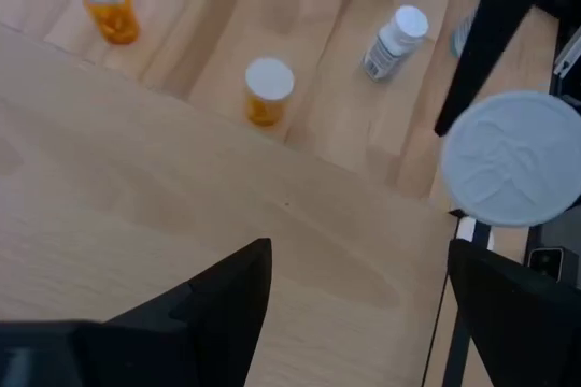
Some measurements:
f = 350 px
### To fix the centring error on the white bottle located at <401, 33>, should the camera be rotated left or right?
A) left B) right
B

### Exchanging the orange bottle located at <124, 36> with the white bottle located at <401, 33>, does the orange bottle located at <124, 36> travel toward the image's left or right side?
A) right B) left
A

